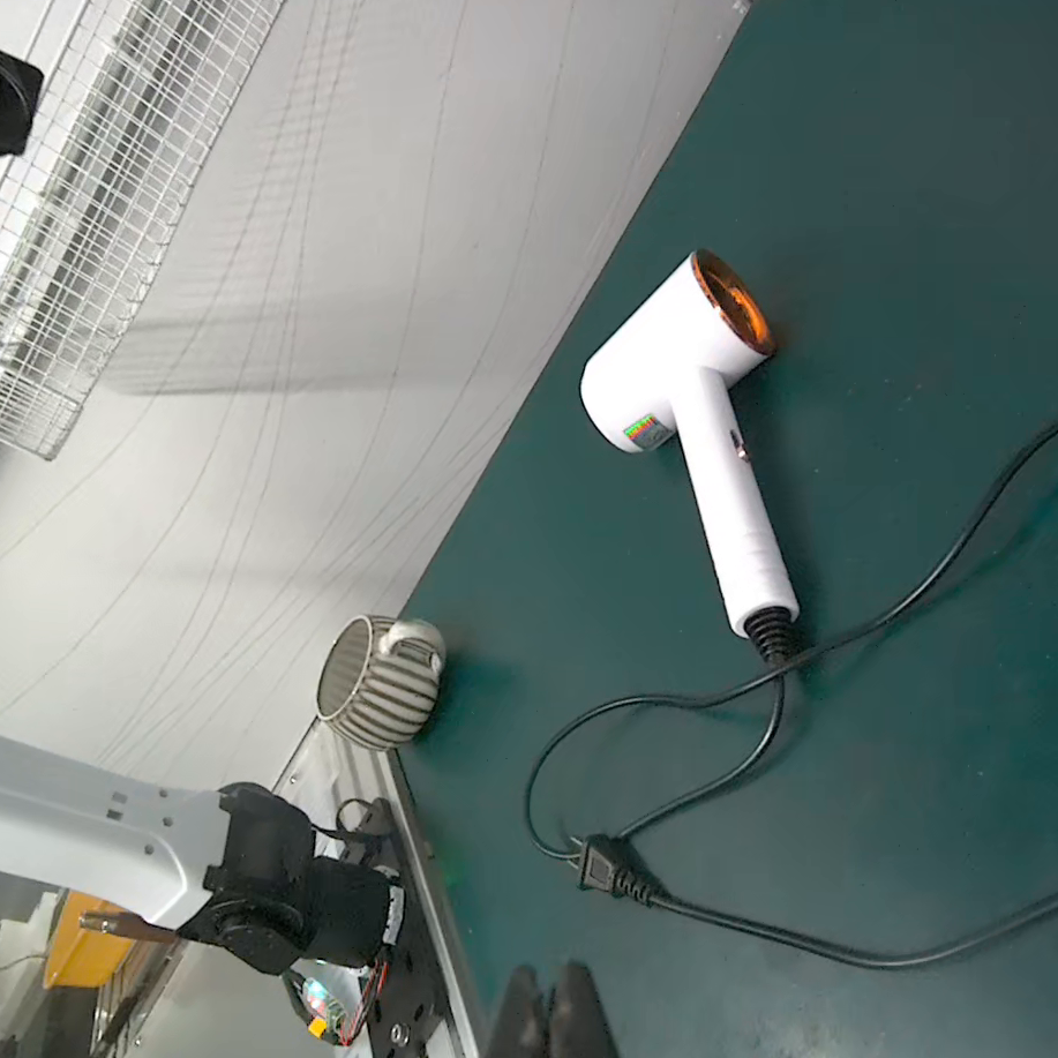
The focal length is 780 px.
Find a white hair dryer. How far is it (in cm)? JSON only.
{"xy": [691, 339], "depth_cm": 47.3}
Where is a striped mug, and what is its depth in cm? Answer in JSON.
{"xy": [384, 661], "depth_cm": 62.1}
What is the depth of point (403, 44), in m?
0.651
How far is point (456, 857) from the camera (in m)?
0.552
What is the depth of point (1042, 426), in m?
0.346
